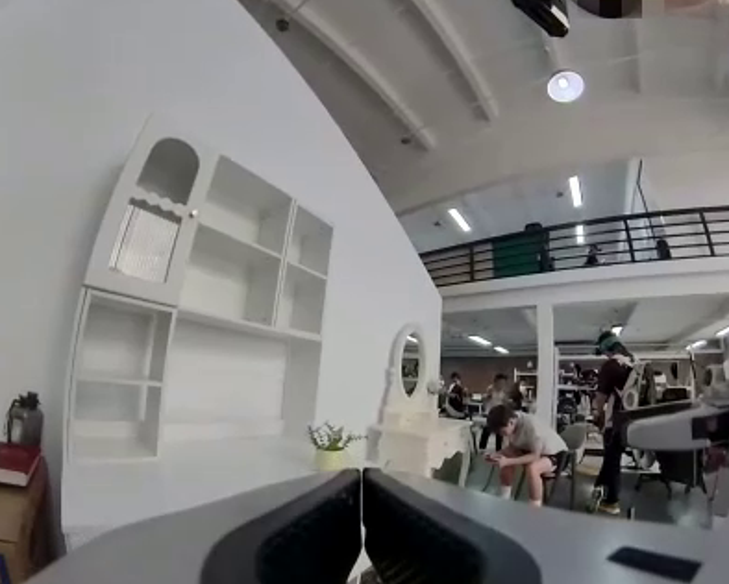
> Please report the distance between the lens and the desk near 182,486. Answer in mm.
Roughly 528 mm.
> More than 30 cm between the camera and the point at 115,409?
Yes.
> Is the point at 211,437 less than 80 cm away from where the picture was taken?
No.
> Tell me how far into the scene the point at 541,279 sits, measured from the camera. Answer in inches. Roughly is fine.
About 154 in from the camera.
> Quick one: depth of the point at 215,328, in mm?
Depth: 1151 mm.
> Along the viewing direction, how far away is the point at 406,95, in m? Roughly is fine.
It's about 4.90 m away.
